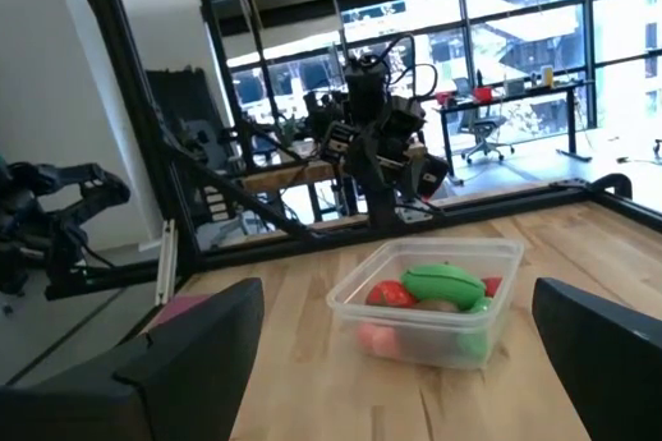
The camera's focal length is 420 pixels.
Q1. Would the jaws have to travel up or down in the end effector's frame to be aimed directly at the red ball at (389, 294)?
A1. For pointing at the red ball at (389, 294), the required vertical shift in the gripper's own frame is down.

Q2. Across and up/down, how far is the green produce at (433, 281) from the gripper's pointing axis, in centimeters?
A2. It's 5.4 centimeters right and 15.3 centimeters down in the gripper's frame.

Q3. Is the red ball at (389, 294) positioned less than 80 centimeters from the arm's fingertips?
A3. yes

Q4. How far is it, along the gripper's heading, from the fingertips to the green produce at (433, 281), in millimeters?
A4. It's 289 millimeters.

